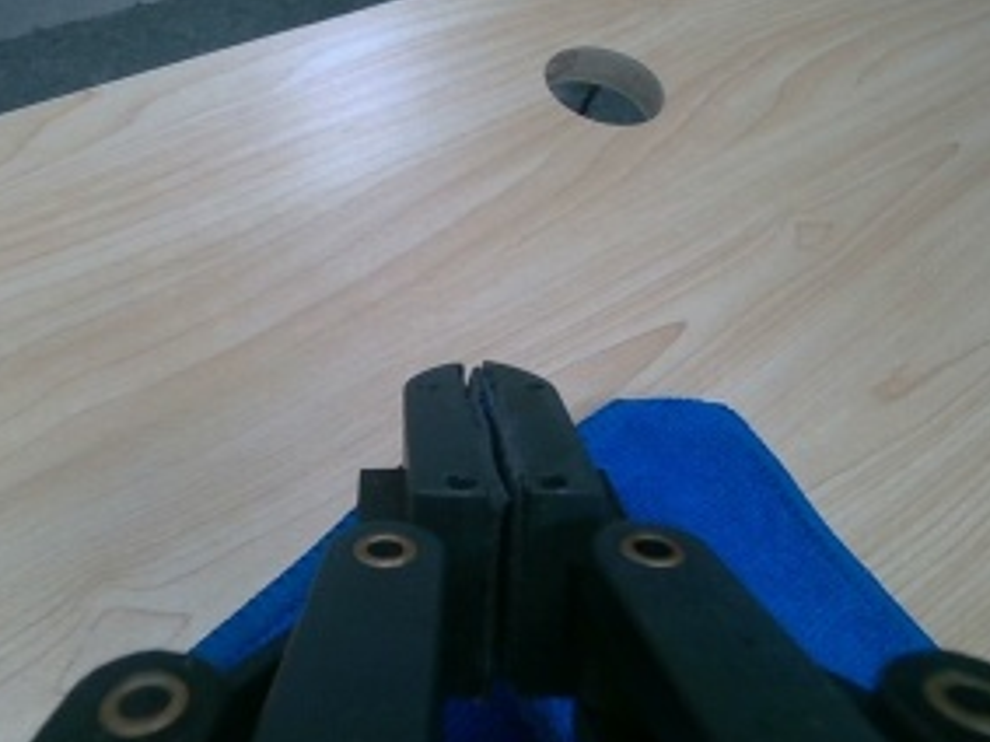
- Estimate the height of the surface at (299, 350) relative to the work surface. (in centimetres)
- 0.0 cm
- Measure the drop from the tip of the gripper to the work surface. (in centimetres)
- 8.5 cm
